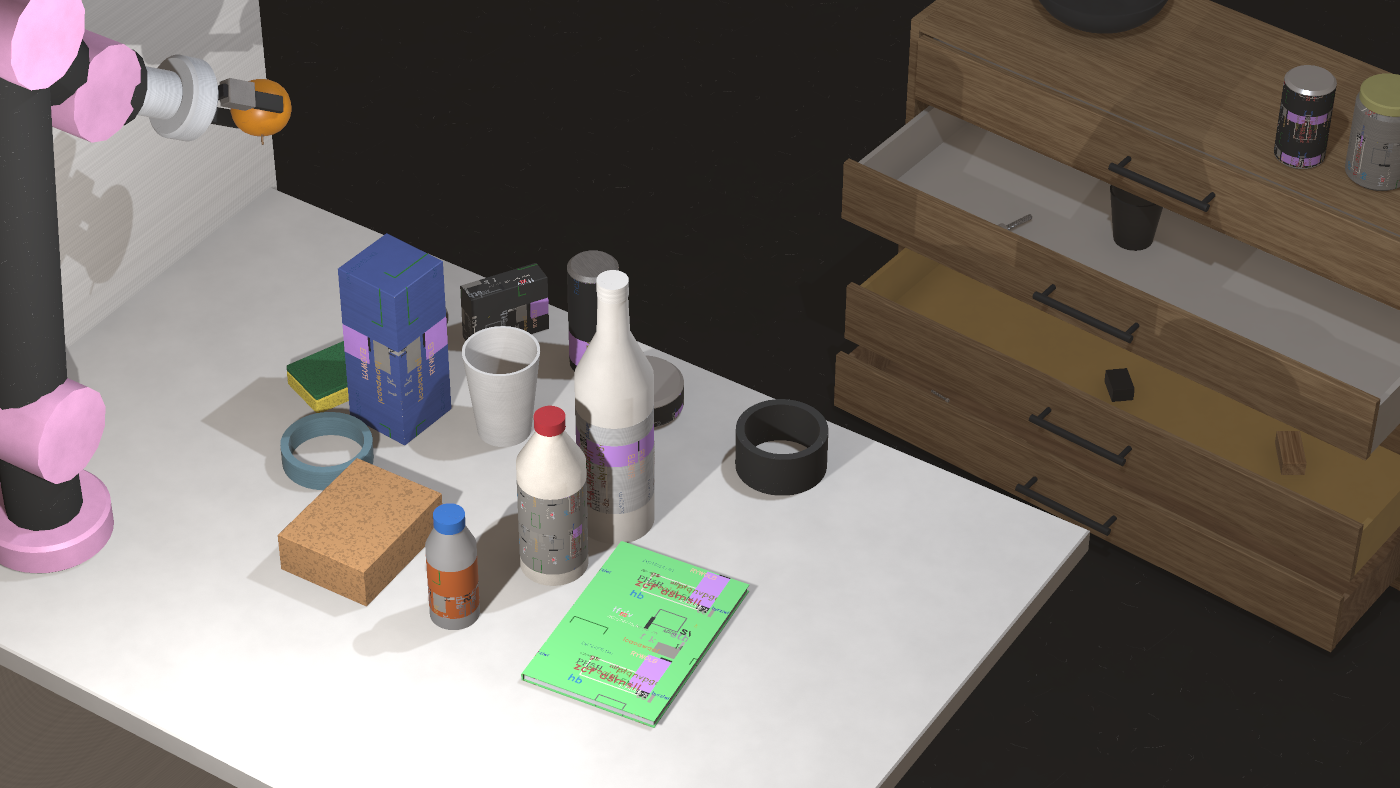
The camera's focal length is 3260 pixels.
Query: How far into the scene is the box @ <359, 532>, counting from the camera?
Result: It's about 3.15 metres away.
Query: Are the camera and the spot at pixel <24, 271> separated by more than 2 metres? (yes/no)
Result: Yes.
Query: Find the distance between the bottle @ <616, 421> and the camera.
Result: Approximately 3.11 metres.
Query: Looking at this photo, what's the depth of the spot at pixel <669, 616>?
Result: Looks like 3.12 metres.
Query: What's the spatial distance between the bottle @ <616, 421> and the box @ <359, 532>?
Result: About 0.28 metres, straight-line.
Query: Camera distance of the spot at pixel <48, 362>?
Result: About 3.05 metres.
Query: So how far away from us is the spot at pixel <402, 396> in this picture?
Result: Depth: 3.28 metres.
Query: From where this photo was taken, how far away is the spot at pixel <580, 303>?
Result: Roughly 3.34 metres from the viewpoint.
